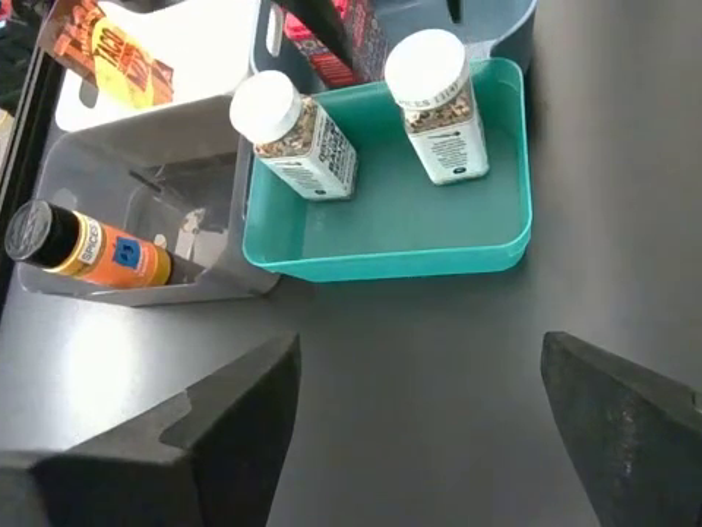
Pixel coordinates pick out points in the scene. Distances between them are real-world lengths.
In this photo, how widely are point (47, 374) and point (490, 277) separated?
1.349 ft

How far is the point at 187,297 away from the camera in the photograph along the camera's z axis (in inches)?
15.15

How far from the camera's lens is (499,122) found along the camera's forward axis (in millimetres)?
336

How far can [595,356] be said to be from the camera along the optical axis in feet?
0.284

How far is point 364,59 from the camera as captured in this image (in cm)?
37.6

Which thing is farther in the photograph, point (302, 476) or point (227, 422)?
point (302, 476)

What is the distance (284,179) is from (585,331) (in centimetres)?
22.8

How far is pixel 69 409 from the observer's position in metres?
0.430

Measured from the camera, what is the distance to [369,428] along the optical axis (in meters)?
0.321

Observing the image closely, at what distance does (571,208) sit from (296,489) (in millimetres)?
269

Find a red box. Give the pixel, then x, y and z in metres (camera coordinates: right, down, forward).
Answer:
(363, 41), at (0.010, -0.173, 0.369)

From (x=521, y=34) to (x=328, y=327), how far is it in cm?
23.5

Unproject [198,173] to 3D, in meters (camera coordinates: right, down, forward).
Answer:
(-0.142, -0.084, 0.452)

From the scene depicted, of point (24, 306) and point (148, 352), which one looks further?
point (24, 306)

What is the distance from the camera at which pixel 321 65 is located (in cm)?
36.7

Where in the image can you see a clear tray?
(144, 220)

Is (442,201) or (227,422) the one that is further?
(442,201)

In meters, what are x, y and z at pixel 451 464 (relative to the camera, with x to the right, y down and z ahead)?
(0.063, 0.127, 0.293)

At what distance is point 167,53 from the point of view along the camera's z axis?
19.18 inches

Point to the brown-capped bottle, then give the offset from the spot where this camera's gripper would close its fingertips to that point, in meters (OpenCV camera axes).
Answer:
(85, 248), offset (-0.207, -0.031, 0.242)
